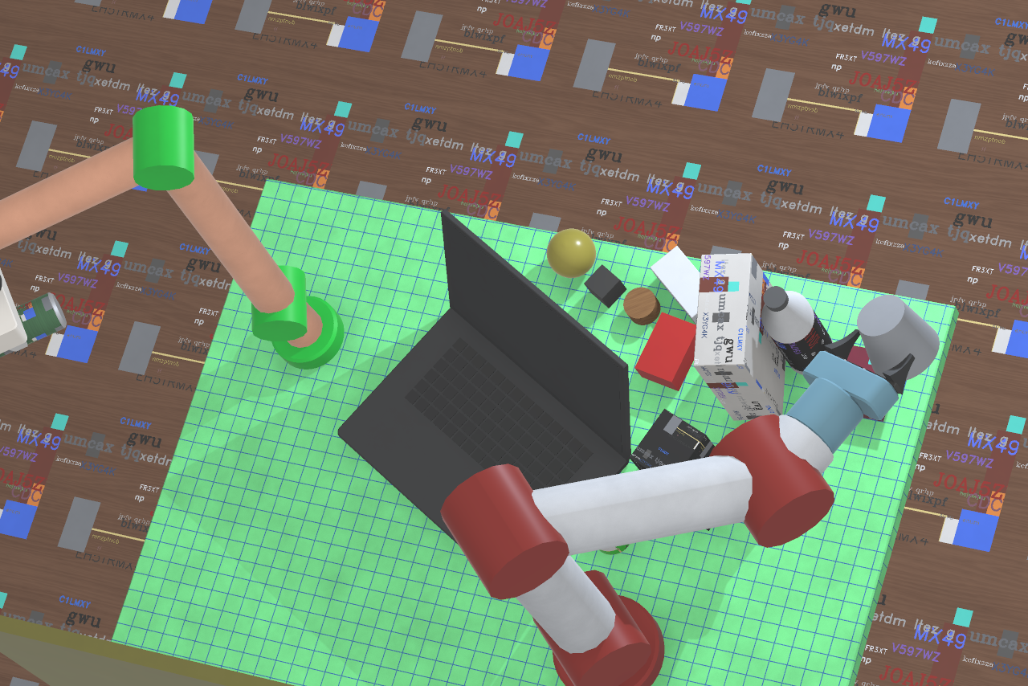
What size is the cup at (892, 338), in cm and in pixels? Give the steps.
Real size ≈ 10.6 cm
Edges: (862, 308), (924, 370)
Apparent size = √((924 − 862)² + (370 − 308)²) = 88 px
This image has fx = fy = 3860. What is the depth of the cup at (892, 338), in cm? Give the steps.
Distance = focal length × real size / apparent size = 3860 × 10.6 / 88 = 465.0 cm
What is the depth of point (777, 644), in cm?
495.6
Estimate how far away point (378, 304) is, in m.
5.30
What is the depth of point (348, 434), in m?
5.23
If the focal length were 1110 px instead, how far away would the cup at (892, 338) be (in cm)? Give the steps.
Distance = focal length × real size / apparent size = 1110 × 10.6 / 88 = 133.7 cm
